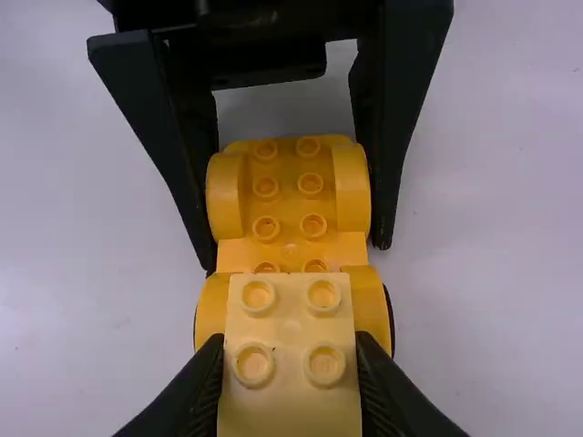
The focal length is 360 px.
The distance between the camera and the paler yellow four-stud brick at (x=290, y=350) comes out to 8.6 cm.
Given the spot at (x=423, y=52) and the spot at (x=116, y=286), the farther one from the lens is the spot at (x=116, y=286).
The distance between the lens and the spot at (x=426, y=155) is 15.7 cm.
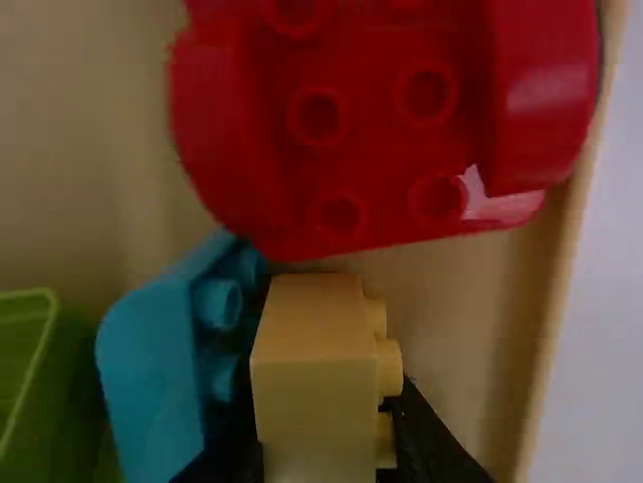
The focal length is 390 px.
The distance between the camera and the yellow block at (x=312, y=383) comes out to 5.8 cm.
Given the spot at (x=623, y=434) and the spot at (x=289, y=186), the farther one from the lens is the spot at (x=623, y=434).
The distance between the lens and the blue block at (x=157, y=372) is 6.5 cm.
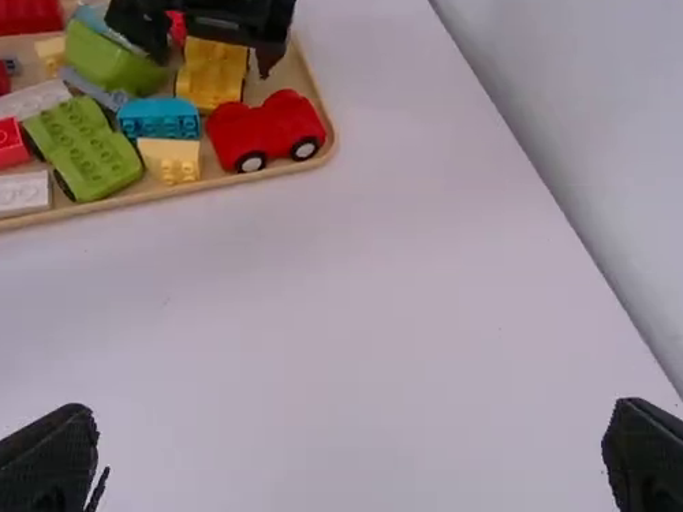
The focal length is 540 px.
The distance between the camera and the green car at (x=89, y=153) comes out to 42.0 cm.
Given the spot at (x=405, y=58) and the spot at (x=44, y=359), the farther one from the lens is the spot at (x=405, y=58).
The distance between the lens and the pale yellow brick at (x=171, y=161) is 41.7 cm.
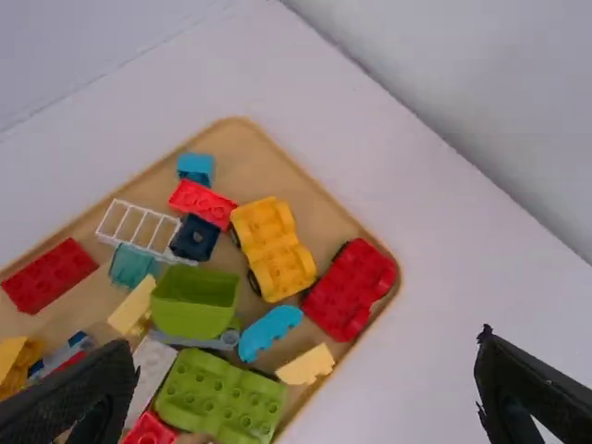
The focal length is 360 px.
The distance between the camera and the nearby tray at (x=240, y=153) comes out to 39.6 cm.
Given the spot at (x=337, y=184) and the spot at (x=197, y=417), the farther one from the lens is the spot at (x=337, y=184).
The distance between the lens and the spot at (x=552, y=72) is 35.0 cm.
